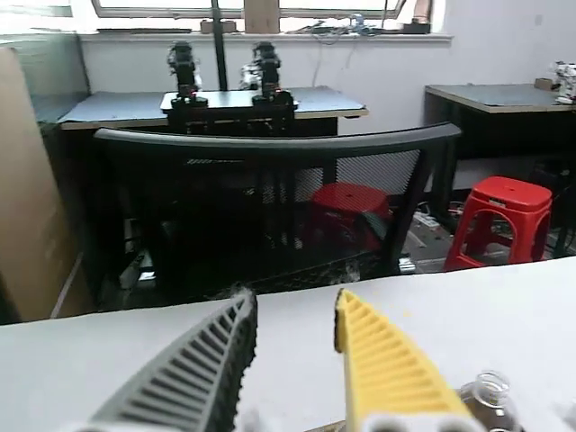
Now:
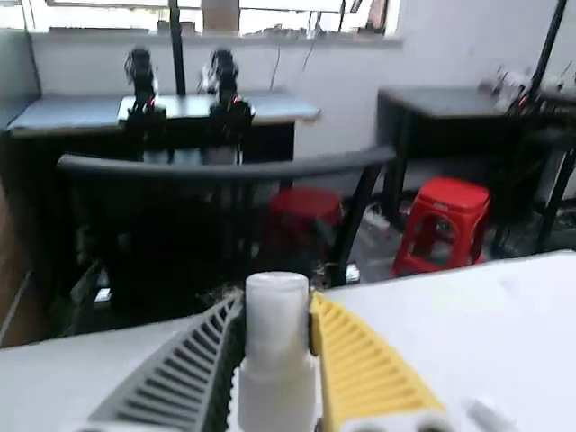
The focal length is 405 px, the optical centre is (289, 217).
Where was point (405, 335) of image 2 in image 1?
[468, 331]
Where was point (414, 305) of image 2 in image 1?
[477, 298]
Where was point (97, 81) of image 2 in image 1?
[142, 82]
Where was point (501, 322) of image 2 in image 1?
out of view
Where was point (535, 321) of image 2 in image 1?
out of view
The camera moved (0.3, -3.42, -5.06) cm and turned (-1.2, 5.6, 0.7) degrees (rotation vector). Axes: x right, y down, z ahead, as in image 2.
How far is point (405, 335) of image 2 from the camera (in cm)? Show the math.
Same point in image 1: (468, 331)
Lens distortion: small
Without the rotation = (468, 331) rotated by (1.2, -5.6, -0.7) degrees = (423, 316)
Shift in y = 316 − 335 = -19 px
Pixels from centre = 316 − 217 = 99 px
Depth = (focal length × move down − pixels from centre × move ahead) / shift = (405 × (-3.42) − 99 × (-5.06)) / (-19) = (-1385.1 − (-500.94)) / (-19) = -884.16 / (-19) = 46.5 cm
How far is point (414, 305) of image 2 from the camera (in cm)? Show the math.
Same point in image 1: (477, 298)
Lens distortion: small
Without the rotation = (477, 298) rotated by (1.2, -5.6, -0.7) degrees = (431, 284)
Shift in y = 284 − 305 = -21 px
Pixels from centre = 284 − 217 = 67 px
Depth = (focal length × move down − pixels from centre × move ahead) / shift = (405 × (-3.42) − 67 × (-5.06)) / (-21) = (-1385.1 − (-339.02)) / (-21) = -1046.08 / (-21) = 49.8 cm
